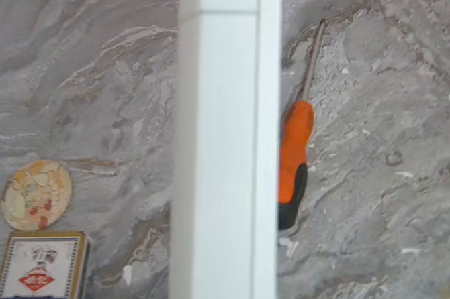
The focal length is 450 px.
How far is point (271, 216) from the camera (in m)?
0.07
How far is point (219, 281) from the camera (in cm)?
6.4
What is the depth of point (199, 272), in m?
0.06
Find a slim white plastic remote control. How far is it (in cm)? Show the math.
Location: (222, 115)
Edge pixels: (174, 147), (278, 150)
Apparent span = sqrt((278 - 174)^2 + (150 - 147)^2) = 104 px
Real span: about 1.5 cm
Depth = focal length * real span / apparent span = 450 * 1.5 / 104 = 6.5 cm
